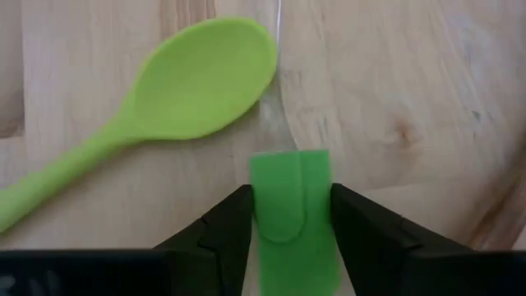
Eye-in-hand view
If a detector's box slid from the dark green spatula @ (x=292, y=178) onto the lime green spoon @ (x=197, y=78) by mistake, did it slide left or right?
left
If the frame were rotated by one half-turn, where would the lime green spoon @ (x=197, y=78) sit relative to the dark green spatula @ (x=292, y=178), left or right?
right
